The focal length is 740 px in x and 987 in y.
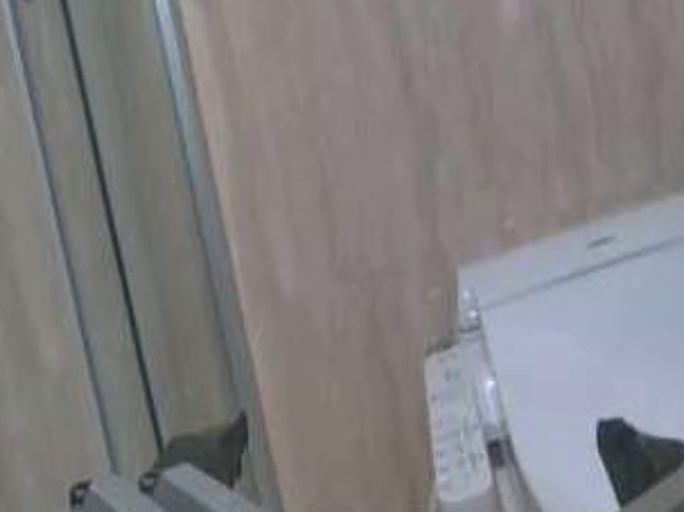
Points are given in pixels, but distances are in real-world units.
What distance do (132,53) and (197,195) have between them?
8.31 inches

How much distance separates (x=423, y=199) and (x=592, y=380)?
49.4 cm

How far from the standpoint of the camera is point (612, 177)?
125.4cm

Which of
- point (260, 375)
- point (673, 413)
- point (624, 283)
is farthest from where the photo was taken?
point (260, 375)

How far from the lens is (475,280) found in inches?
42.68

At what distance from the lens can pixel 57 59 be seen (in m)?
0.927

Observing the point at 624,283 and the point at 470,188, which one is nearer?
the point at 624,283

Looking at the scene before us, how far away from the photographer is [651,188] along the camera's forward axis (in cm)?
125.0

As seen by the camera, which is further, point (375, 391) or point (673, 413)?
point (375, 391)

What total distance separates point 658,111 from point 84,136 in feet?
3.032

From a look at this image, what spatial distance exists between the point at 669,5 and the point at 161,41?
2.864ft

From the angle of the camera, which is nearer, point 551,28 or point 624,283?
point 624,283

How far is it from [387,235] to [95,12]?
1.777 ft

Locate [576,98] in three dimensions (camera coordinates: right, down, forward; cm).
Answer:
(41.0, -20.6, 124.3)

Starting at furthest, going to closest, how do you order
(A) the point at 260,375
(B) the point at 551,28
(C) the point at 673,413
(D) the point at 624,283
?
(A) the point at 260,375 → (B) the point at 551,28 → (D) the point at 624,283 → (C) the point at 673,413

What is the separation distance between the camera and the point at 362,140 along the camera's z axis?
1.280 metres

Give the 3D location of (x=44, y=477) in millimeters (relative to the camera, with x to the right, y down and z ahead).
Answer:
(-533, 297, 1378)

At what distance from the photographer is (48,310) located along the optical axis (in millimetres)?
1354

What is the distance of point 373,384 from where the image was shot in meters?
1.322

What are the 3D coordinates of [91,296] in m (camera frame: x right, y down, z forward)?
(-0.313, 0.037, 0.954)

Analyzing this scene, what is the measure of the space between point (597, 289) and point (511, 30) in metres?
0.436

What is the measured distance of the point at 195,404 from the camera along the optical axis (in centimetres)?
119.8

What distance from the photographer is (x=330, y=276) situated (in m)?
1.311
